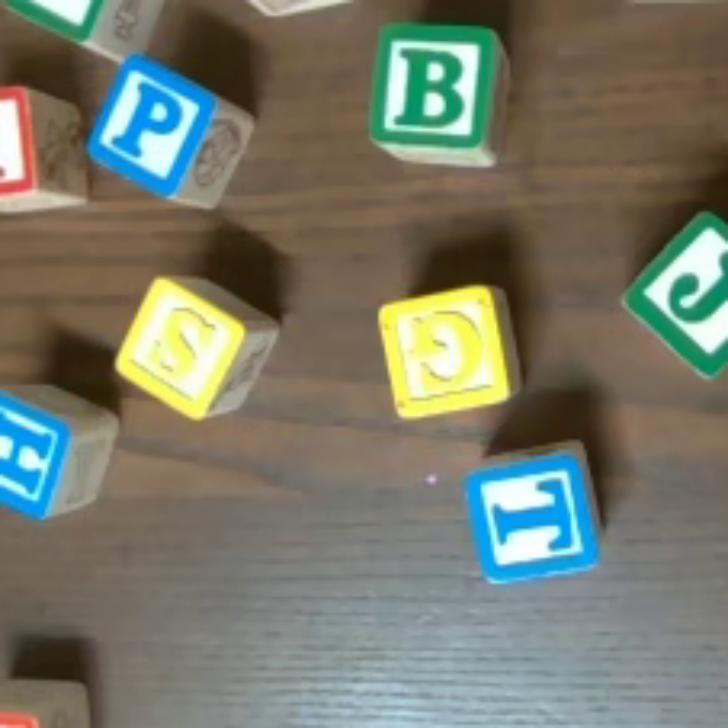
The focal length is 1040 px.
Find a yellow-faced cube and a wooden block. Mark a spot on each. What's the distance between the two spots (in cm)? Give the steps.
Yellow-faced cube: pixel (450, 351), depth ≈ 26.8 cm
Wooden block: pixel (200, 338), depth ≈ 28.4 cm
Offset across the image ≈ 6.8 cm
Depth offset = 28.4 - 26.8 = 1.6 cm
Distance = √(offset across the image² + depth offset²) = √(6.8² + 1.6²) = 7.0 cm
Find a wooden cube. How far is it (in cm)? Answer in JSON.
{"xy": [24, 726], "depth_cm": 31.2}
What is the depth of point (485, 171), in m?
0.290
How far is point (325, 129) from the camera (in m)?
0.299
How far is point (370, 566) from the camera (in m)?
0.312
